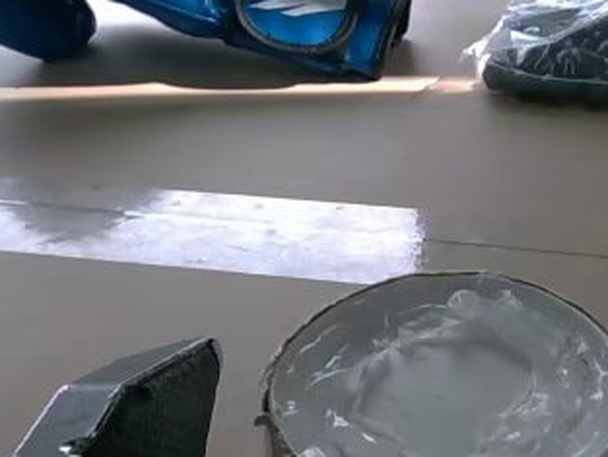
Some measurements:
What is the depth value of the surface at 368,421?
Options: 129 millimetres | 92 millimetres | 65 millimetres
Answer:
92 millimetres
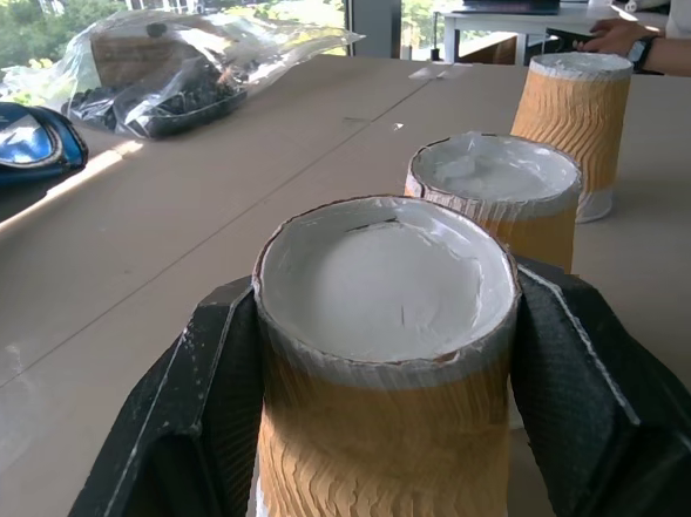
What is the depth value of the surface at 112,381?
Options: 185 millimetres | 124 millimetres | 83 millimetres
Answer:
185 millimetres
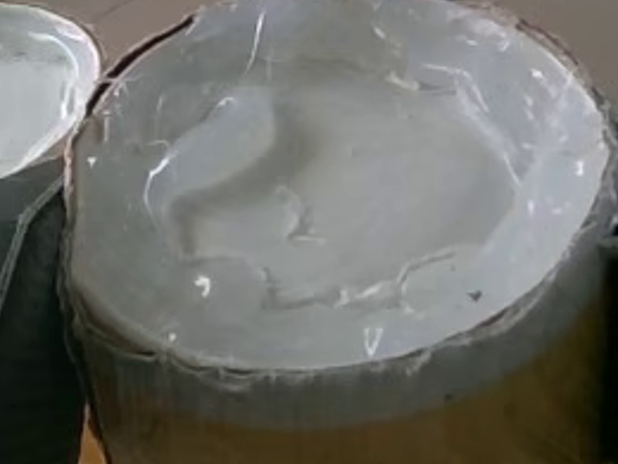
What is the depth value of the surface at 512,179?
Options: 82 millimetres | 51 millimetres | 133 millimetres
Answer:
82 millimetres
